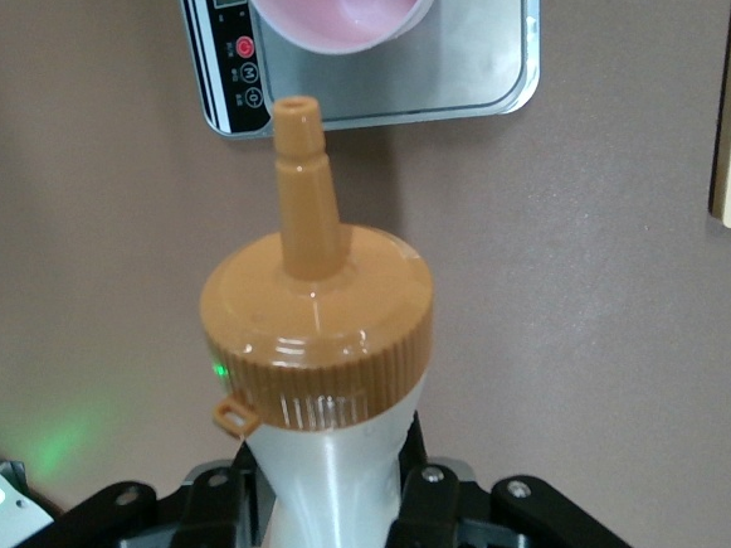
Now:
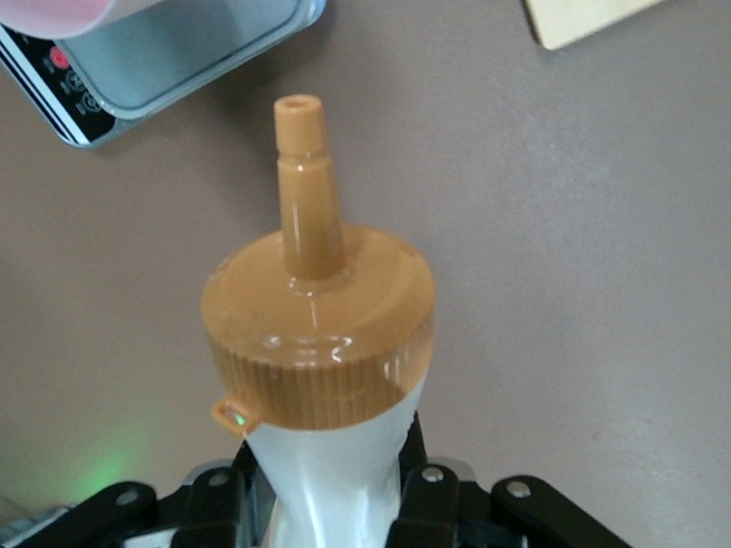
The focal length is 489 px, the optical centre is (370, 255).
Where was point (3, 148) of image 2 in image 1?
[139, 102]
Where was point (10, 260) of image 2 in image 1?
[89, 205]
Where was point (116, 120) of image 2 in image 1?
[268, 123]
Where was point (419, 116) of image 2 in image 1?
[562, 235]
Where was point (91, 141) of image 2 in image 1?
[232, 132]
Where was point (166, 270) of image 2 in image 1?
hidden
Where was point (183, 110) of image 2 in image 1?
[332, 137]
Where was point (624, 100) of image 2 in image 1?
out of view
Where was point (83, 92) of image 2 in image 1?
[251, 86]
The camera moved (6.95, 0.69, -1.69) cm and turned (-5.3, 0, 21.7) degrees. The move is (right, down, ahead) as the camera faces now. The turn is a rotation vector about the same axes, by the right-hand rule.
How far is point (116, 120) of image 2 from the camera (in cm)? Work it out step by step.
Same point in image 1: (268, 123)
Lens distortion: small
With the camera's turn undone = (268, 123) rotated by (5.3, 0, -21.7) degrees = (214, 123)
Disparity in x = 214 − 116 = 98 px
Pixels from centre = 214 − 370 = -156 px
Depth = (focal length × move right − pixels from centre × move ahead) / disparity = (489 × 6.95 − (-156) × (-1.69)) / 98 = (3398.55 − 263.64) / 98 = 3134.91 / 98 = 32.0 cm
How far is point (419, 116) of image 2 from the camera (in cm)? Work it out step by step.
Same point in image 1: (562, 235)
Lens distortion: small
With the camera's turn undone = (562, 235) rotated by (5.3, 0, -21.7) degrees = (535, 120)
Disparity in x = 535 − 419 = 116 px
Pixels from centre = 535 − 370 = 165 px
Depth = (focal length × move right − pixels from centre × move ahead) / disparity = (489 × 6.95 − 165 × (-1.69)) / 116 = (3398.55 − (-278.85)) / 116 = 3677.4 / 116 = 31.7 cm
